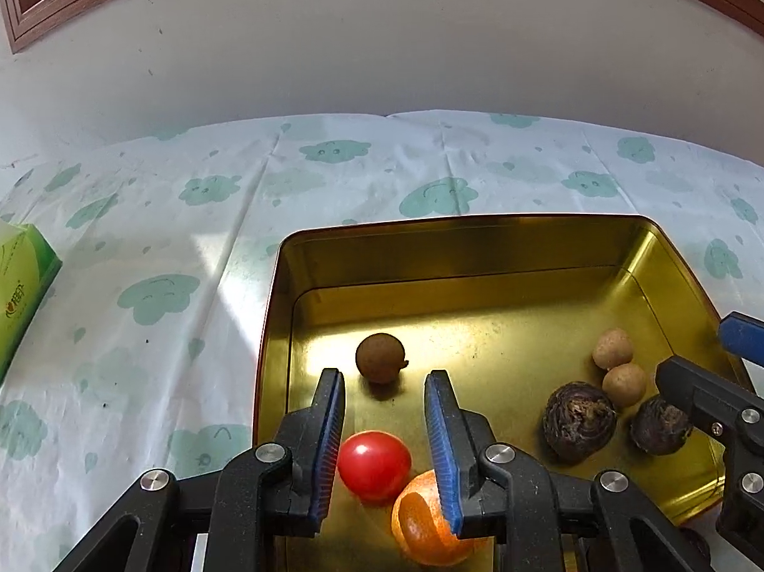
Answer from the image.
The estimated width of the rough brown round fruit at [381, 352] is 2.5 centimeters.
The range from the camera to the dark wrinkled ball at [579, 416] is 15.3 centimeters.
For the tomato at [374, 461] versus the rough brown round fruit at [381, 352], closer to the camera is the tomato.
